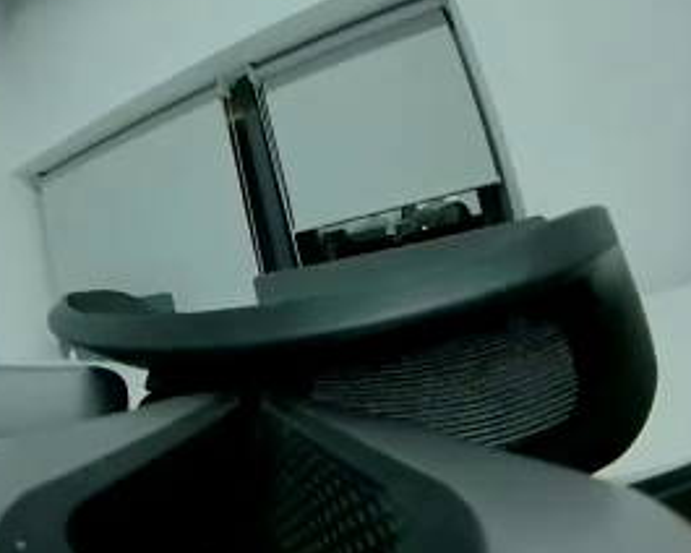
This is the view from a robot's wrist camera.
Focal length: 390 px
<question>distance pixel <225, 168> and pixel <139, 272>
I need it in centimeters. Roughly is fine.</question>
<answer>63</answer>
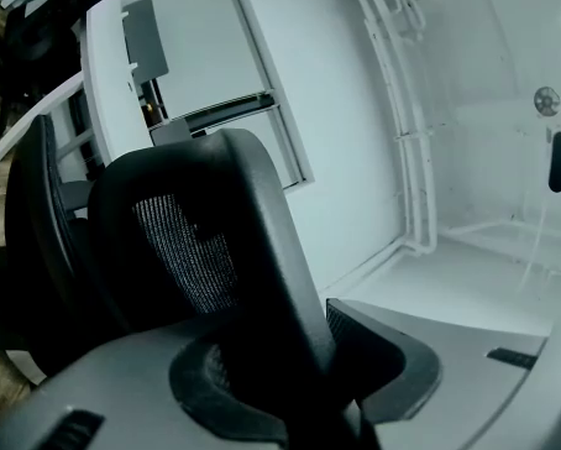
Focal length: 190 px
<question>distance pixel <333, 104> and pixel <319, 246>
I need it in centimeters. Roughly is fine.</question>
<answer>129</answer>
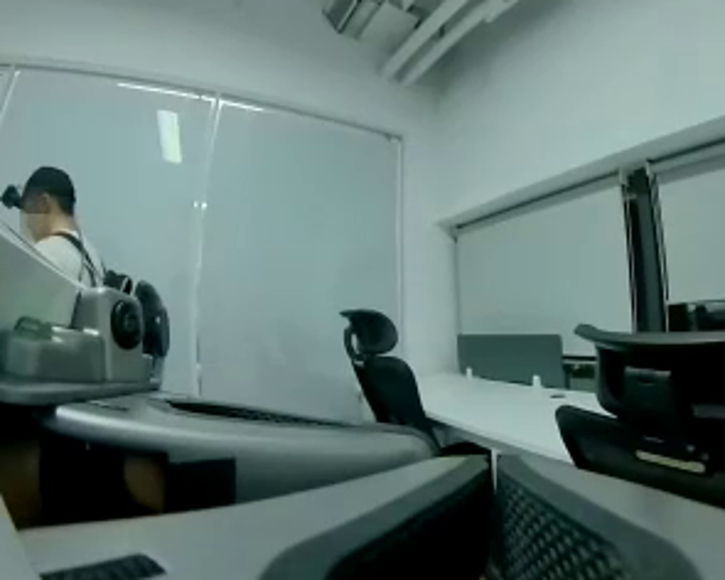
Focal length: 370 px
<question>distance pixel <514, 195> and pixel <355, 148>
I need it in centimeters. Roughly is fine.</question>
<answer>109</answer>
